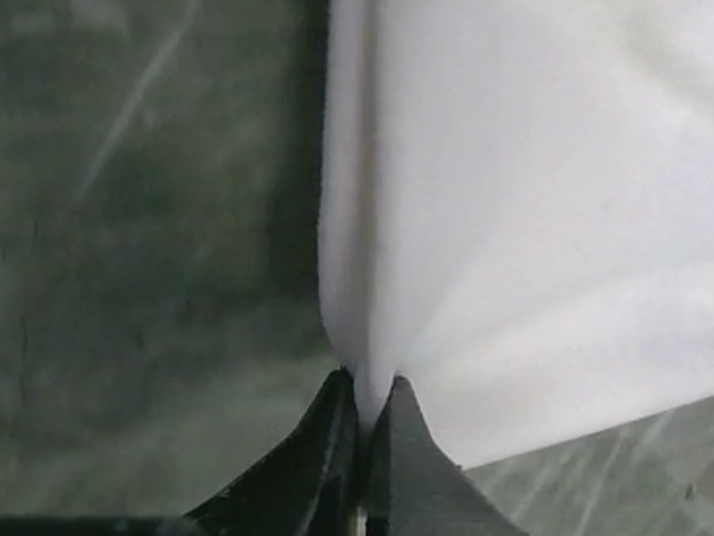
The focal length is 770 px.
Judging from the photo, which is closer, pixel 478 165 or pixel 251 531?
pixel 251 531

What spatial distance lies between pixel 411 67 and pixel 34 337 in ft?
0.283

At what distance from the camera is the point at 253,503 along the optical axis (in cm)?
8.4

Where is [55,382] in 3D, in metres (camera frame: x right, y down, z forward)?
(-0.057, 0.022, 0.147)

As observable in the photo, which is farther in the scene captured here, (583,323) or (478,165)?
(583,323)

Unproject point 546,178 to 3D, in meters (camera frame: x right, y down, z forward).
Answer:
(0.045, -0.021, 0.181)

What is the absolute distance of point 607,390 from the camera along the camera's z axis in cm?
22.3

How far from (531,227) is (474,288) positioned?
0.020 m

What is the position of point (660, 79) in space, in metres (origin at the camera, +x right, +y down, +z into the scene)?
(0.075, -0.047, 0.186)

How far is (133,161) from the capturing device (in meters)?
0.136

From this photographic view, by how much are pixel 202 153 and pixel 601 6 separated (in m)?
0.093

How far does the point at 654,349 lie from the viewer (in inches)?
8.97

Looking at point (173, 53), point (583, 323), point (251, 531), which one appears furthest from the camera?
point (583, 323)

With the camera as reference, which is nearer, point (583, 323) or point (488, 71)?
point (488, 71)

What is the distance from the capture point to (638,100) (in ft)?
0.609

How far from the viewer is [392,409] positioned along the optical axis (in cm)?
11.9

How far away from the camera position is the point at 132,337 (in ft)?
0.497

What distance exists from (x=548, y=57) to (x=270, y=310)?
0.082 metres

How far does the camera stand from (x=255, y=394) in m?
0.176

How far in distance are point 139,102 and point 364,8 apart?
0.043 m

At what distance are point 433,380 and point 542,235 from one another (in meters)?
0.045

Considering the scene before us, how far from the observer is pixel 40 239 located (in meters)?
0.133

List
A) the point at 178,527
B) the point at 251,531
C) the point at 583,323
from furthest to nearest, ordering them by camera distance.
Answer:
the point at 583,323
the point at 251,531
the point at 178,527
